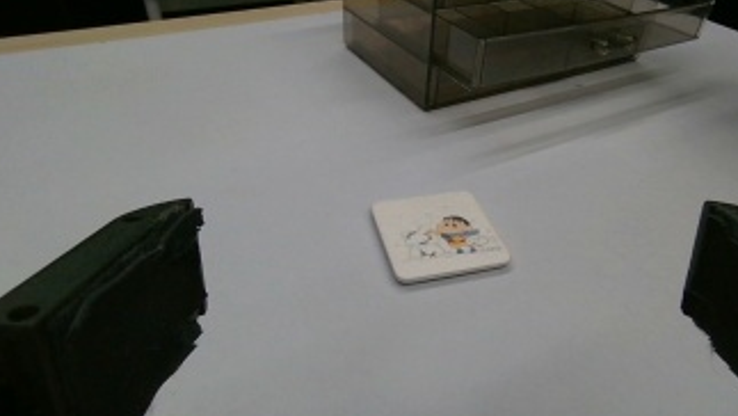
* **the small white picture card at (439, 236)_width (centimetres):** 5.5
